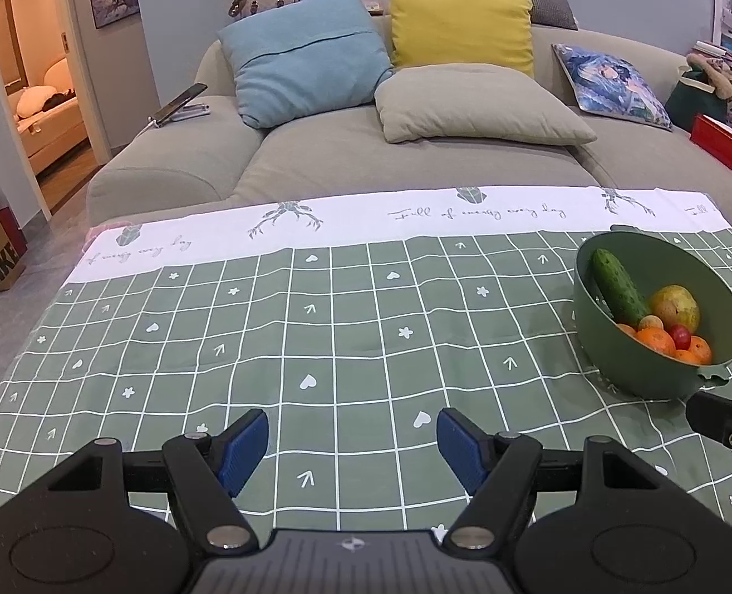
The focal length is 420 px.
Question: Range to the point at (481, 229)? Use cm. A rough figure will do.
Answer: I'd estimate 55 cm.

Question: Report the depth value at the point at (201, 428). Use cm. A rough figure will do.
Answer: Roughly 33 cm from the viewpoint.

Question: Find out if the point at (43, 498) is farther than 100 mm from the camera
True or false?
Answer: False

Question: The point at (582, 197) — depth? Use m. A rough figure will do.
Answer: 0.63 m, roughly.

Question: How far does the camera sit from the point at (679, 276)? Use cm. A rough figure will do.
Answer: 37 cm from the camera.

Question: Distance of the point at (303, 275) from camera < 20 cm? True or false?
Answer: False

